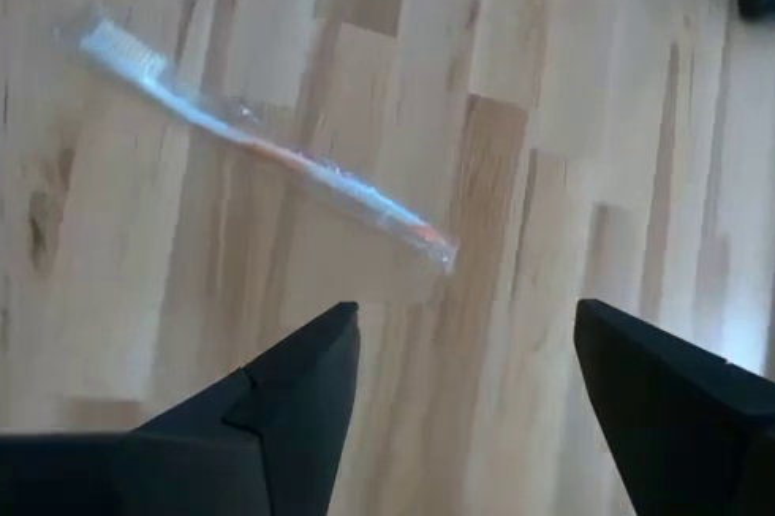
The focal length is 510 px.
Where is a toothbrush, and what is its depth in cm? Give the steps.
Position in the image: (120, 54)
Opposite edges: (71, 22), (451, 262)
Span in the image = √((451 - 71)² + (262 - 22)²) = 449 px
Physical span ≈ 20.7 cm
Depth = focal length × physical span / span in the image = 510 × 20.7 / 449 = 23.5 cm
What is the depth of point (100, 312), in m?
0.223
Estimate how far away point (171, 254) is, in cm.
23.3
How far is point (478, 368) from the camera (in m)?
0.284
